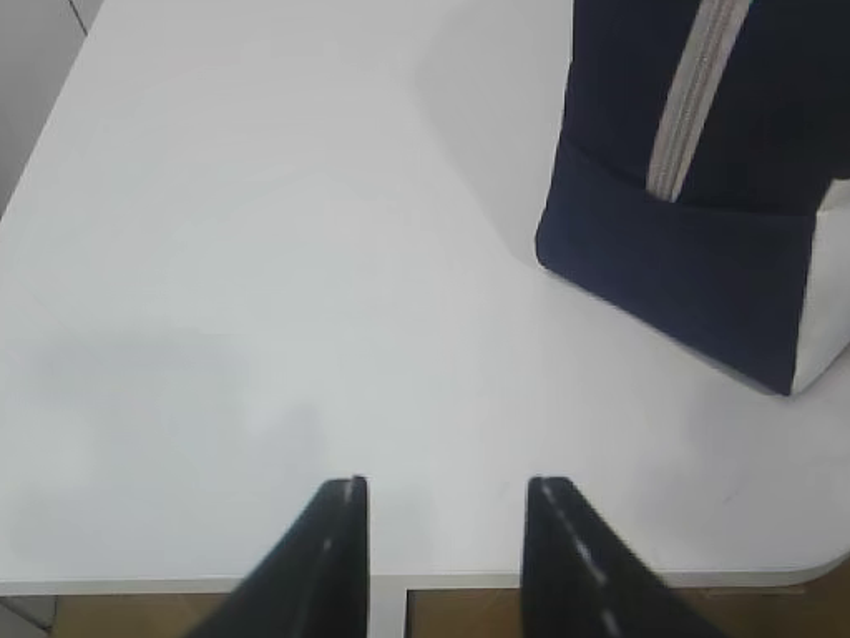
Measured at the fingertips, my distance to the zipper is 0.176 meters.
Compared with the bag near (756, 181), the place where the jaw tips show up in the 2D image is lower.
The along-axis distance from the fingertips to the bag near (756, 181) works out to 0.158 meters.
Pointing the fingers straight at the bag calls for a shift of 0.098 meters to the right and 0.025 meters up.
